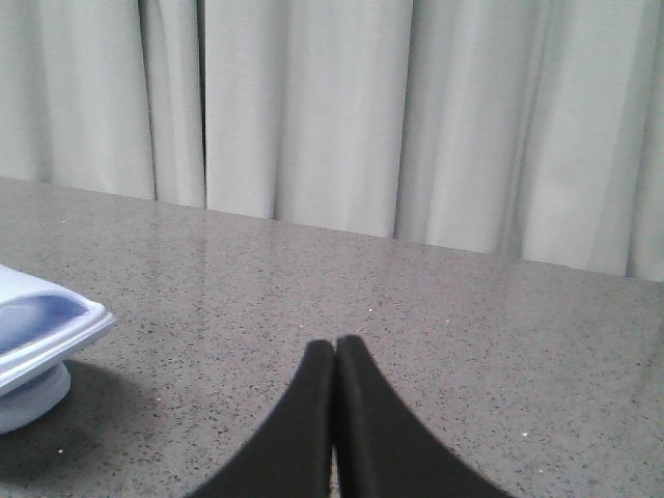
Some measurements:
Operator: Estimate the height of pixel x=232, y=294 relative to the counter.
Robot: 0 mm
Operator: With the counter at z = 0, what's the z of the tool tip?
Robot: 165 mm
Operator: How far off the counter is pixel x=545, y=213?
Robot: 60 mm
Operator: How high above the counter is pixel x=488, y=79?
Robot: 212 mm
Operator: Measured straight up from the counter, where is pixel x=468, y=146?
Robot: 132 mm
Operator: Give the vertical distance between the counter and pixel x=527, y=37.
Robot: 261 mm
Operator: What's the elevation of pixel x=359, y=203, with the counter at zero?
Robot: 42 mm
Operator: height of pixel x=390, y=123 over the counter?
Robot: 149 mm
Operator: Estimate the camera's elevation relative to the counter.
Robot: 236 mm
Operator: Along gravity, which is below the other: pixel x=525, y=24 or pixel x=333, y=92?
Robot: pixel x=333, y=92
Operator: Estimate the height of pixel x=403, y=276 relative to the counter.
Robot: 0 mm
